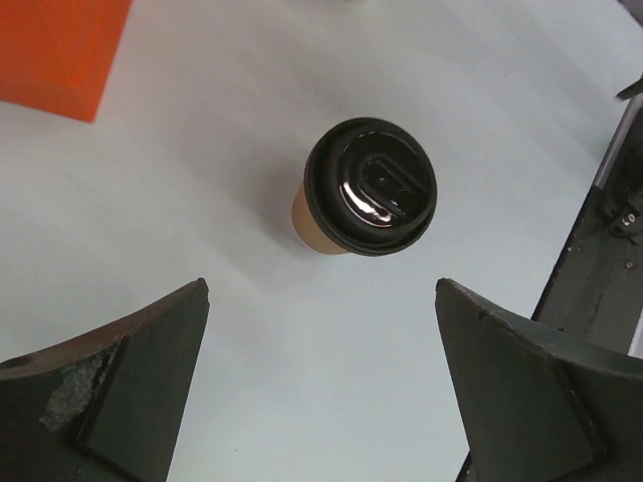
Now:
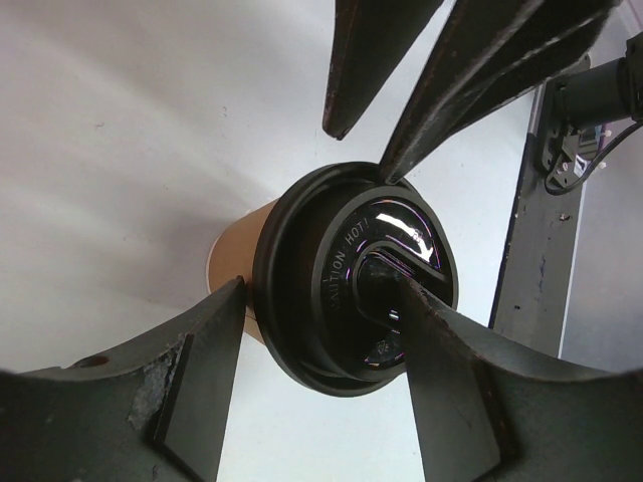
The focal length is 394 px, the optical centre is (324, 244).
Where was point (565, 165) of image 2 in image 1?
[631, 217]
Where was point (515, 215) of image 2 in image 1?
[568, 248]
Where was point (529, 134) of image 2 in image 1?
[594, 186]
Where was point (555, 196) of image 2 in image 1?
[621, 246]
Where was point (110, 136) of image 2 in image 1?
[257, 114]
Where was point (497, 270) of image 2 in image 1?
[542, 289]
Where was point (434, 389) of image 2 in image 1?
on the gripper
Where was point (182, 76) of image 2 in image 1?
[304, 92]
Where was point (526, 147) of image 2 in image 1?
[589, 196]
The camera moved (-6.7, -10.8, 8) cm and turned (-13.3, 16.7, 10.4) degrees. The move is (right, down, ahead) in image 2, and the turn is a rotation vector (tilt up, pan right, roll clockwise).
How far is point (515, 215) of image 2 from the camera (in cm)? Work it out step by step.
Match in image 1: (568, 248)
Lens distortion: small
Without the rotation = (568, 248) rotated by (13.3, -16.7, -10.4) degrees = (425, 129)
Shift in x = 425 − 515 = -90 px
Pixels from centre = 425 − 324 = 101 px
Depth = (focal length × move right − pixels from centre × move ahead) ÷ shift = (394 × (-6.7) − 101 × 8) ÷ (-90) = (-2639.8 − 808) ÷ (-90) = -3447.8 ÷ (-90) = 38.3 cm
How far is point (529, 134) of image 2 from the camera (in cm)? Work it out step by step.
Match in image 1: (594, 186)
Lens distortion: small
Without the rotation = (594, 186) rotated by (13.3, -16.7, -10.4) degrees = (442, 66)
Shift in x = 442 − 529 = -87 px
Pixels from centre = 442 − 324 = 118 px
Depth = (focal length × move right − pixels from centre × move ahead) ÷ shift = (394 × (-6.7) − 118 × 8) ÷ (-87) = (-2639.8 − 944) ÷ (-87) = -3583.8 ÷ (-87) = 41.2 cm
